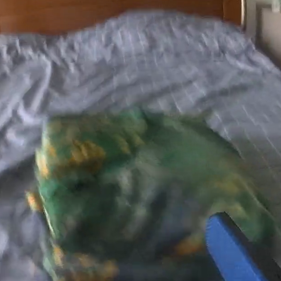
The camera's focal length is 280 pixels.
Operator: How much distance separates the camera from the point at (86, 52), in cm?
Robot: It's roughly 129.9 cm from the lens.
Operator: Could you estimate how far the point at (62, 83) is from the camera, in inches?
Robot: Maybe 33.6 in.
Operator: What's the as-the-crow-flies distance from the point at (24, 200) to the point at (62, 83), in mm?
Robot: ~561 mm
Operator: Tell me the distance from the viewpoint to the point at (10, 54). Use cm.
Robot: 125.2 cm from the camera.
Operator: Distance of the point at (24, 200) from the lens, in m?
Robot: 0.367 m or so.
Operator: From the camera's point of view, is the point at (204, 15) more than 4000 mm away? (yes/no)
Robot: No.
